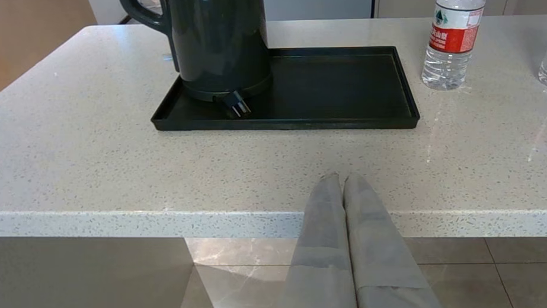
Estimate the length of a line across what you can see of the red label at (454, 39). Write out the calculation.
True span ≈ 5.9 cm
Opposite edges: (430, 38), (475, 40)
Apparent span = √((475 - 430)² + (40 - 38)²) = 45 px
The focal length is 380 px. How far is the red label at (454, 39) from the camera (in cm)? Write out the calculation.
Distance = focal length · true span / apparent span = 380 · 5.9 / 45 = 49.8 cm
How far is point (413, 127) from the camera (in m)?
0.501
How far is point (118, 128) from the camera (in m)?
0.529
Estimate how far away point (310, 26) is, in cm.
79.7
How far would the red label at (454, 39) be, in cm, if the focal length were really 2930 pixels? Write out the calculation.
Distance = focal length · true span / apparent span = 2930 · 5.9 / 45 = 384.2 cm
